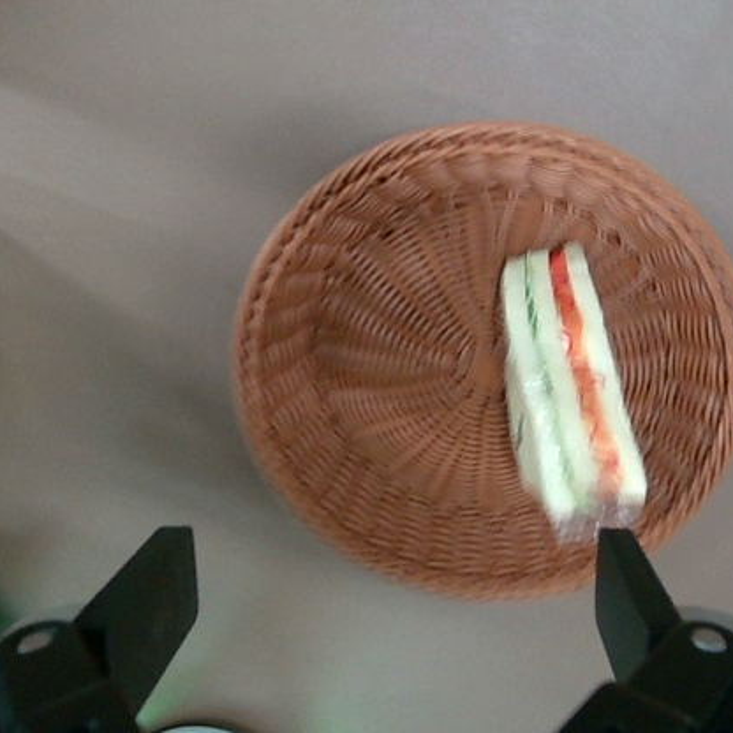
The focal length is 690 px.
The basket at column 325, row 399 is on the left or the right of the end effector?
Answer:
left
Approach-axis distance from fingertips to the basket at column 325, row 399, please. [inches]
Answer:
11.0 in
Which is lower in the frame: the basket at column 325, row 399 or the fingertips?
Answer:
the fingertips
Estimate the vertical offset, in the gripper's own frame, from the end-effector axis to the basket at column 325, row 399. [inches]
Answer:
down by 1.8 in
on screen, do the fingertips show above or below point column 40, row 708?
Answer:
above
